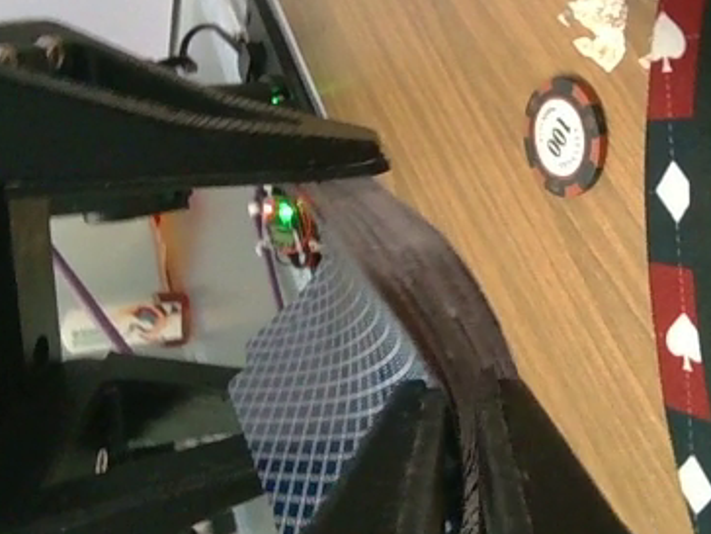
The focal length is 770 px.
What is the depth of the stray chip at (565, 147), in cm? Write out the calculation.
Real size ≈ 4.0 cm
Edges: (565, 75), (565, 196)
Size in pixels = 196 - 75 = 121 px
Distance = focal length · real size / size in pixels = 770 · 4.0 / 121 = 25.5 cm
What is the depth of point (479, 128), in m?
0.302
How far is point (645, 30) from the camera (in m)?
0.220
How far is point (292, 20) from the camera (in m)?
0.482
